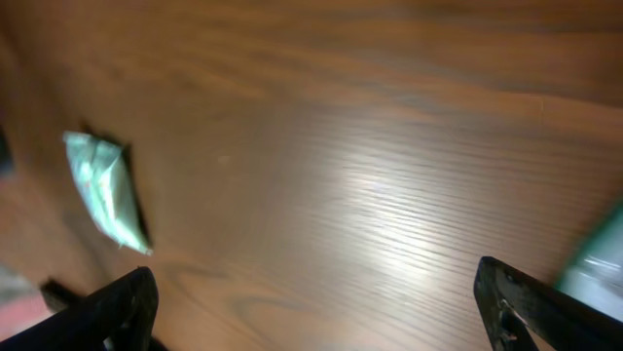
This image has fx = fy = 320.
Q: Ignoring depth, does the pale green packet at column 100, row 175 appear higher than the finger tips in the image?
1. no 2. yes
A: 2
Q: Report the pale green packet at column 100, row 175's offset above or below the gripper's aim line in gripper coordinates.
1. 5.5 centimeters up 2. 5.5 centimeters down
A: 2
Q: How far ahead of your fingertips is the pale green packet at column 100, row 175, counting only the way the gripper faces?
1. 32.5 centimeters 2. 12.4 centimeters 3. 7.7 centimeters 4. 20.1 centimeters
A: 4
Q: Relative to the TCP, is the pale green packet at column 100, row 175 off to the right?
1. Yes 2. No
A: 2
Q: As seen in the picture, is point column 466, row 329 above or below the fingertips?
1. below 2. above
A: 1
